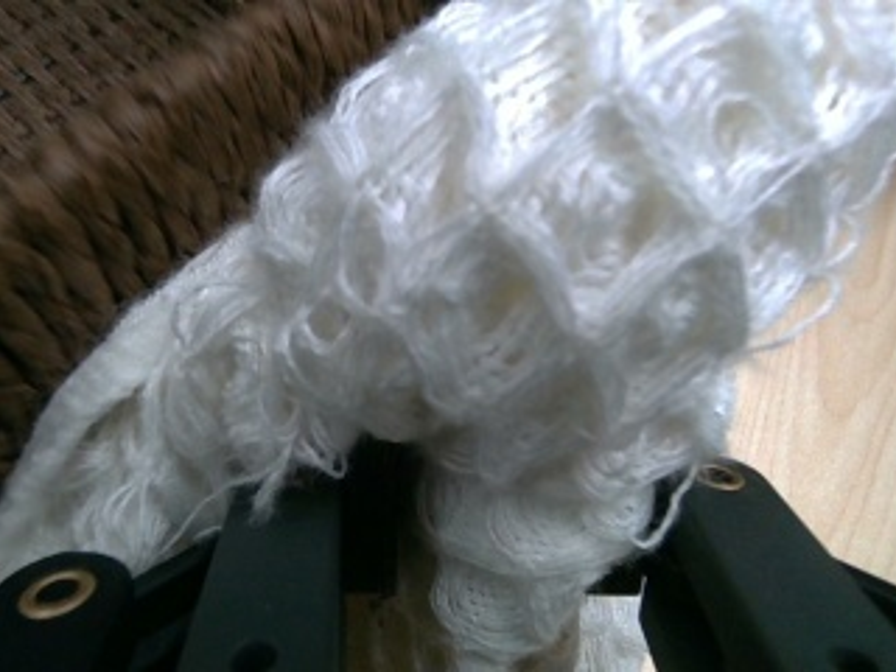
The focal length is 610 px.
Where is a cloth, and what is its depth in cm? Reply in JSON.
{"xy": [516, 278], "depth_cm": 5.5}
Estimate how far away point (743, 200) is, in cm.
5.6
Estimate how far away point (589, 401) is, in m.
0.06
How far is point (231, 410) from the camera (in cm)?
7.3
